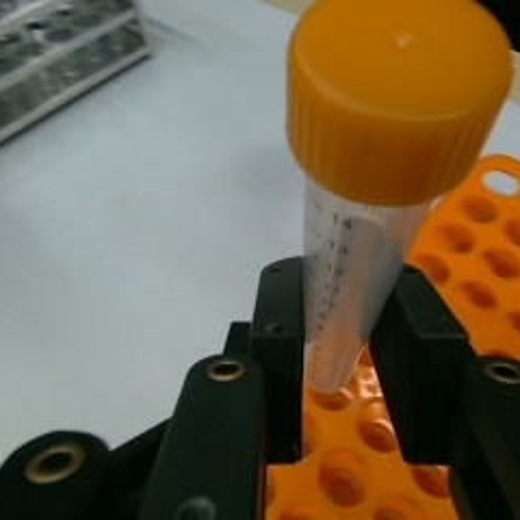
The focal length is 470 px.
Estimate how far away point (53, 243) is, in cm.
27.7
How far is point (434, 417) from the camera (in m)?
0.075
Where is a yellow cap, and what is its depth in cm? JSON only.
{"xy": [399, 61], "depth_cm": 4.1}
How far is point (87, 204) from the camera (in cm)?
29.4
